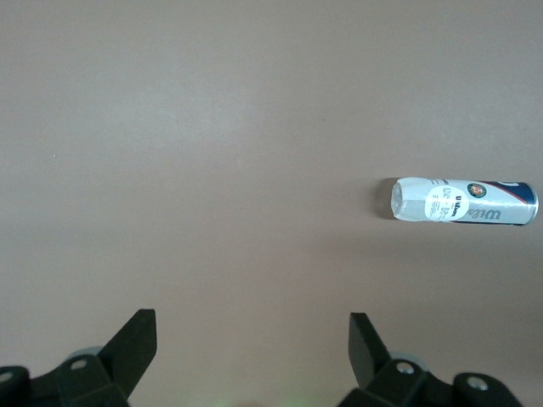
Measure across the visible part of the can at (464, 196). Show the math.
Physical size ≈ 6.8 cm
Endpoints: (464, 222), (465, 180)
Size in pixels = √((465 − 464)² + (222 − 180)²) = 42 px
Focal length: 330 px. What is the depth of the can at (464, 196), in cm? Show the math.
Depth = focal length × physical size ÷ size in pixels = 330 × 6.8 ÷ 42 = 53.4 cm
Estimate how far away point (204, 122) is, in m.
0.59
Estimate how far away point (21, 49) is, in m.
0.58
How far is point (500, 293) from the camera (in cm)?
62.0
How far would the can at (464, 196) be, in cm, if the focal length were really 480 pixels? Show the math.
Depth = focal length × physical size ÷ size in pixels = 480 × 6.8 ÷ 42 = 77.7 cm
